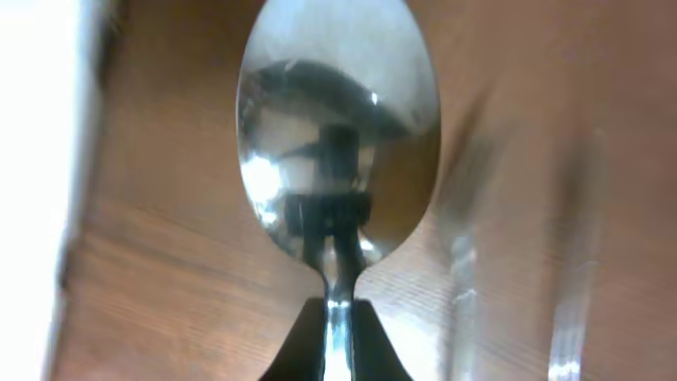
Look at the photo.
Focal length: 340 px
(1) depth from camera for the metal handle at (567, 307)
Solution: 17.7 centimetres
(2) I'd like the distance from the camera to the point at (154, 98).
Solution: 16.0 centimetres
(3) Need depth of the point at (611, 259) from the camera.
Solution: 17.2 centimetres
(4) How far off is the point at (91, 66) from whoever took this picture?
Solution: 15.7 centimetres
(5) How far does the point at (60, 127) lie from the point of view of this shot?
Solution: 16.1 centimetres
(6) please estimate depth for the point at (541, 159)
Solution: 16.3 centimetres
